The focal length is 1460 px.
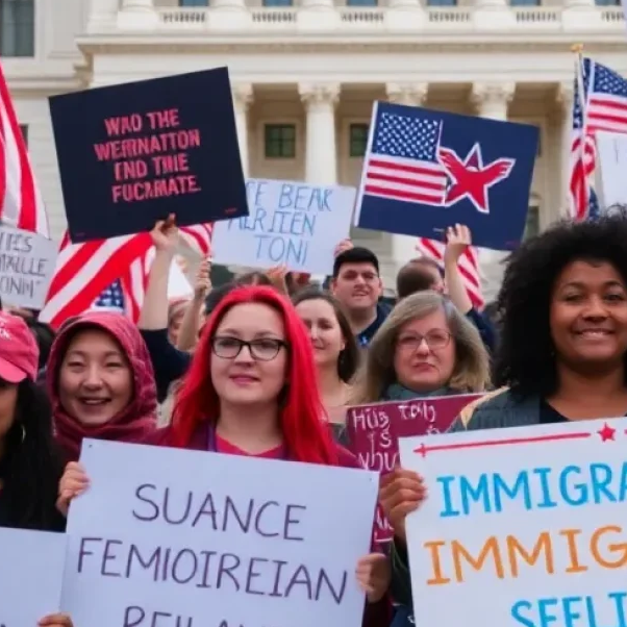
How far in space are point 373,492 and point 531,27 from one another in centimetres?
3788

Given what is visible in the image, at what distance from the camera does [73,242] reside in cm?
816

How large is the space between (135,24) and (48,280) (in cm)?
2961

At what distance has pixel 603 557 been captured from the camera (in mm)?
3313

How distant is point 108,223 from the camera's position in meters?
8.16

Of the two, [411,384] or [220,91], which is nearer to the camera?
[411,384]

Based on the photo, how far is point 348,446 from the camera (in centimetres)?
523

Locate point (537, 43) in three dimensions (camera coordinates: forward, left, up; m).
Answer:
(39.83, -6.20, 7.47)

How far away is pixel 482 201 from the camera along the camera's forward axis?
36.0 ft

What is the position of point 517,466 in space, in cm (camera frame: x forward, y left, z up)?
(336, -47, -35)

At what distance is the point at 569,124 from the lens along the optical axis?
39.9 m

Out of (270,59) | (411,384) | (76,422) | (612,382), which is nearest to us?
(612,382)

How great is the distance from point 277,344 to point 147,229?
4.48 metres

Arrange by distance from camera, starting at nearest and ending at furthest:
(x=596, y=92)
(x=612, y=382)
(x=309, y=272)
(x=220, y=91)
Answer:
(x=612, y=382), (x=220, y=91), (x=309, y=272), (x=596, y=92)

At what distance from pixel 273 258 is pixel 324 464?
25.5 feet

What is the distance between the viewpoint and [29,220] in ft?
30.4

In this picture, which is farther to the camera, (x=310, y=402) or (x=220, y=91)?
(x=220, y=91)

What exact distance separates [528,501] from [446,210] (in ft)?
25.3

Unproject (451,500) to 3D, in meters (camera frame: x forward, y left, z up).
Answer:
(3.34, -0.32, -0.43)

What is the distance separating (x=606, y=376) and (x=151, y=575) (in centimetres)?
122

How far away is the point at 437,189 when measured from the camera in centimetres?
1113

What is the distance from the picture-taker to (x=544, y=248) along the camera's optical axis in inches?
143

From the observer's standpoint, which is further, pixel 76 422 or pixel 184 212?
pixel 184 212
